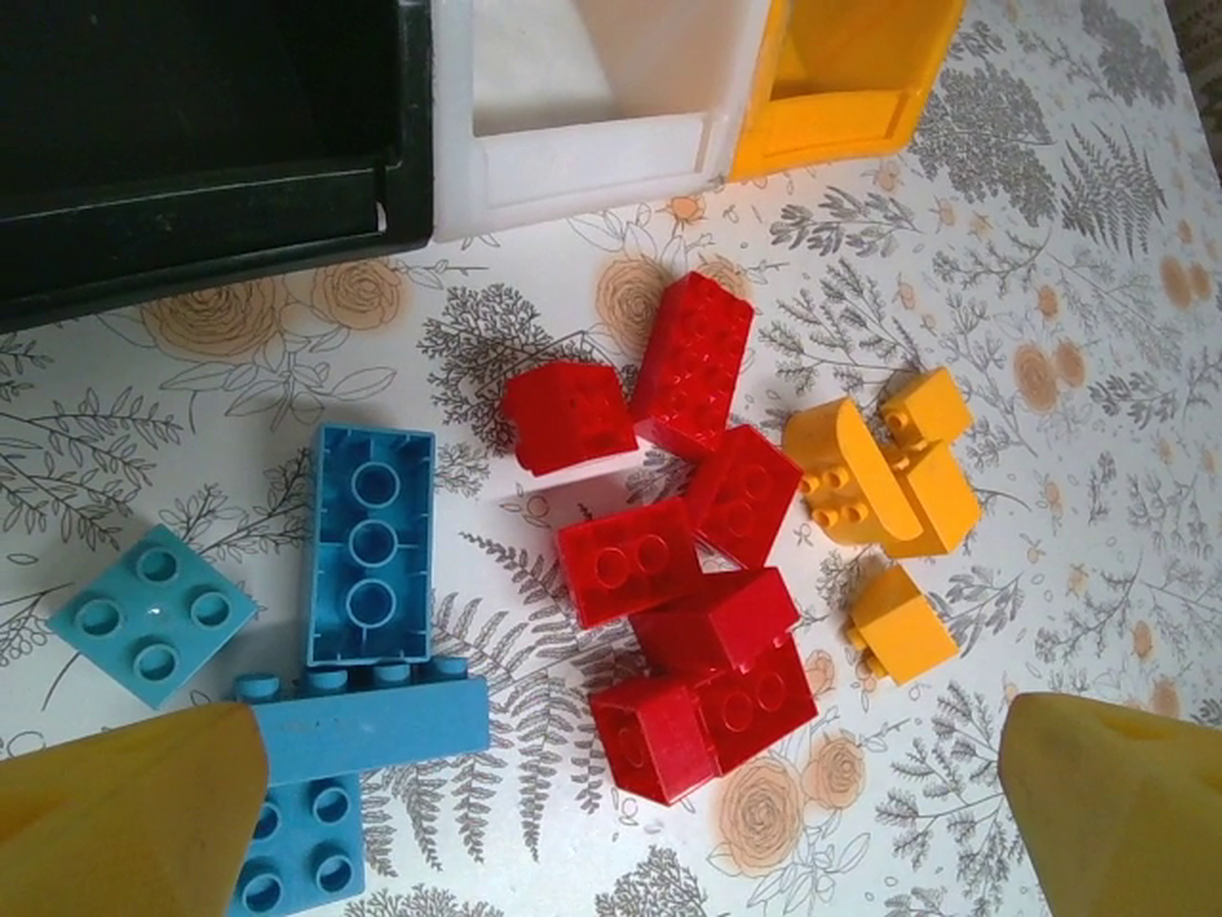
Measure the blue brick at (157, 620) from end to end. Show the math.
Actual size ~ 3.1 cm
Endpoints: (107, 570), (202, 665)
Size in pixels = sqrt((202 - 107)**2 + (665 - 570)**2) = 134 px
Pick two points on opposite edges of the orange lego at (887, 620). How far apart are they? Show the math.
Actual size ~ 3.9 cm
Endpoints: (865, 589), (924, 671)
Size in pixels = sqrt((924 - 865)**2 + (671 - 589)**2) = 101 px
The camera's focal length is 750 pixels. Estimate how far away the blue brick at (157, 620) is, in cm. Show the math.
Distance = focal length * actual size / size in pixels = 750 * 3.1 / 134 = 17.4 cm
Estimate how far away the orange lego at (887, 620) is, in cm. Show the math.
Distance = focal length * actual size / size in pixels = 750 * 3.9 / 101 = 29.0 cm
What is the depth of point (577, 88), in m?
0.289
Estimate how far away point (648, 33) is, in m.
0.276
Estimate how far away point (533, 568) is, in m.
0.246
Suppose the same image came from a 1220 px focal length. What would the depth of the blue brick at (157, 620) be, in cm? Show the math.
Distance = focal length * actual size / size in pixels = 1220 * 3.1 / 134 = 28.2 cm
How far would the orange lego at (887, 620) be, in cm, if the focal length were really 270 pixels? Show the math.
Distance = focal length * actual size / size in pixels = 270 * 3.9 / 101 = 10.4 cm
